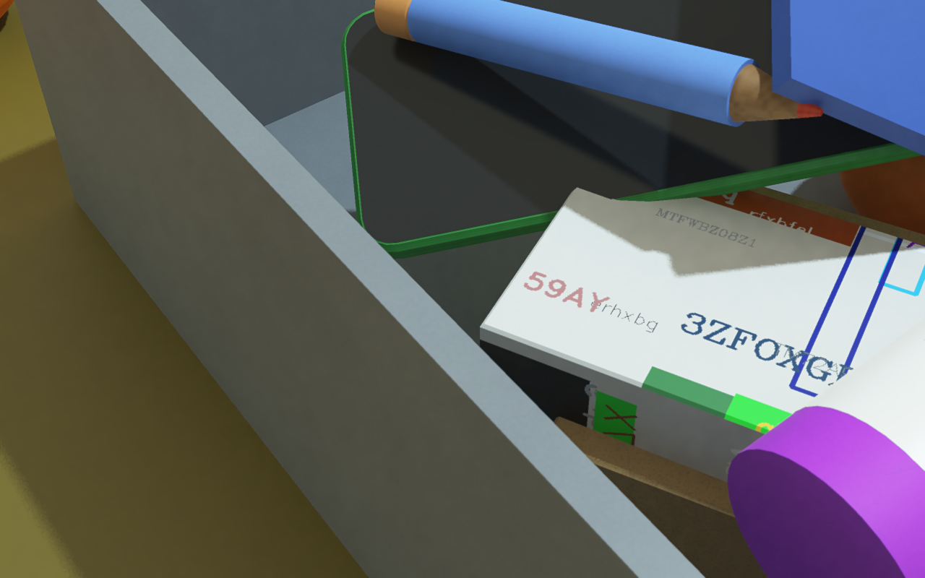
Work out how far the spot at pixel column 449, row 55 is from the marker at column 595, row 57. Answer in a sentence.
The estimated distance from the marker at column 595, row 57 to the spot at pixel column 449, row 55 is 59 mm.
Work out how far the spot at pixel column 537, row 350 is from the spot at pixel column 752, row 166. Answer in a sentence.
The estimated distance from the spot at pixel column 752, row 166 to the spot at pixel column 537, row 350 is 77 mm.
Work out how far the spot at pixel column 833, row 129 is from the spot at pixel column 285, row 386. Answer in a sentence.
The estimated distance from the spot at pixel column 285, row 386 to the spot at pixel column 833, row 129 is 152 mm.
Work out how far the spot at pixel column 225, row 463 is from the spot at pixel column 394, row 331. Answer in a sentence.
The estimated distance from the spot at pixel column 394, row 331 to the spot at pixel column 225, row 463 is 139 mm.
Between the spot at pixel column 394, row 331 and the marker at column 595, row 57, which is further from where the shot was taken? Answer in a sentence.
From the camera's viewpoint, the farther of the marker at column 595, row 57 and the spot at pixel column 394, row 331 is the marker at column 595, row 57.
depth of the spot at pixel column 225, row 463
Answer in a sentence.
From the lens, the spot at pixel column 225, row 463 is about 374 mm away.
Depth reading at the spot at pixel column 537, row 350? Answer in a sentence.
Along the camera's viewing axis, the spot at pixel column 537, row 350 is 315 mm out.
